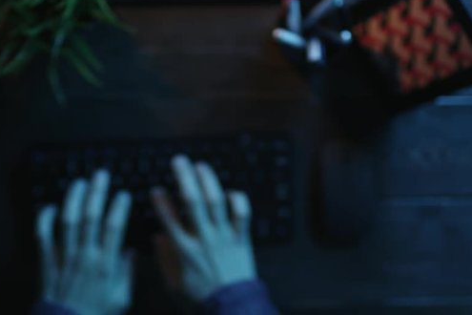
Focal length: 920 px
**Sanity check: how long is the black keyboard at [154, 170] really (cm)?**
34.0

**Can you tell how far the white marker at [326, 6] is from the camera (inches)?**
43.4

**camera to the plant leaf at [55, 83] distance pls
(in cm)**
120.6

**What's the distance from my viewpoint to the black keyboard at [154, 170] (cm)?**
119.1

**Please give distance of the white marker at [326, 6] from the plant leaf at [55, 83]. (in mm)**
366

